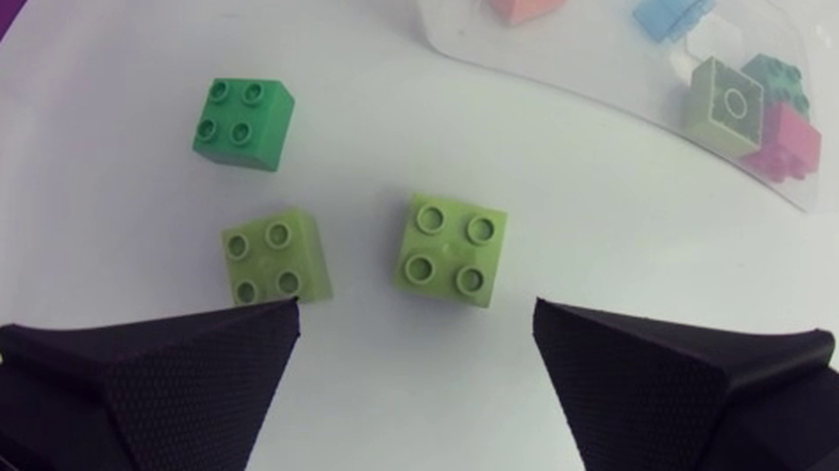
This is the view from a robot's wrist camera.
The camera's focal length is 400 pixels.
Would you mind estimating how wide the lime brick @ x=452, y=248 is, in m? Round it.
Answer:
about 0.03 meters
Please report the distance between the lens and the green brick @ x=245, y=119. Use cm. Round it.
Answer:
about 14 centimeters
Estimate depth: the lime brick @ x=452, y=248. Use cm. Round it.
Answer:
about 13 centimeters
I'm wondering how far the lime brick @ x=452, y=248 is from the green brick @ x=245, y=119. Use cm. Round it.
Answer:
about 9 centimeters
